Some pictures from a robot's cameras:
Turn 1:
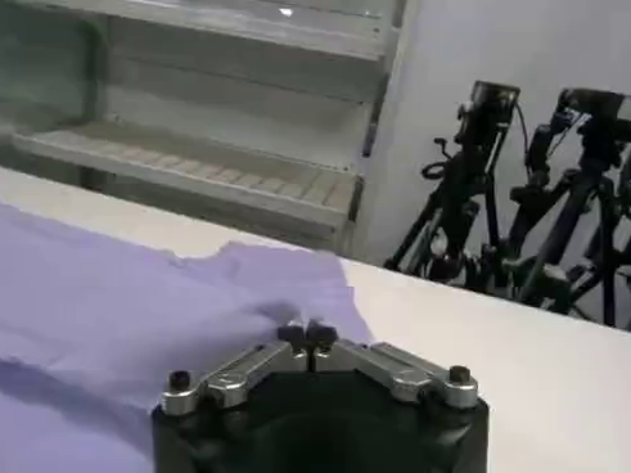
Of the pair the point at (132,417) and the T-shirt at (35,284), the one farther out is the T-shirt at (35,284).
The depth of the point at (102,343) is 350 mm.
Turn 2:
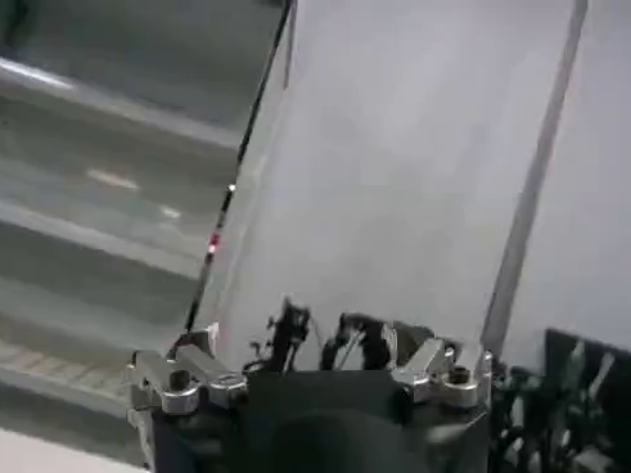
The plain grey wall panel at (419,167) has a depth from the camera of 1733 mm.
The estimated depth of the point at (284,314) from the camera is 1153 mm.
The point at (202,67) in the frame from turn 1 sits 1299 mm from the camera.
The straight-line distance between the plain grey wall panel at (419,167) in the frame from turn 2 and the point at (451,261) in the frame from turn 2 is 398 mm.
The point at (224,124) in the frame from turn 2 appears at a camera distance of 1493 mm.
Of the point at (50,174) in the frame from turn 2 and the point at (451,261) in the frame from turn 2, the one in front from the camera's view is the point at (50,174) in the frame from turn 2.
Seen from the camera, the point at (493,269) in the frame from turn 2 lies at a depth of 1761 mm.
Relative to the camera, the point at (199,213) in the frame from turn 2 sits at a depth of 1435 mm.
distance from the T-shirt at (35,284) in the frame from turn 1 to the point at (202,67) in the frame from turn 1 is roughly 1056 mm
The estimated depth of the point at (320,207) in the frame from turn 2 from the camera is 1655 mm.
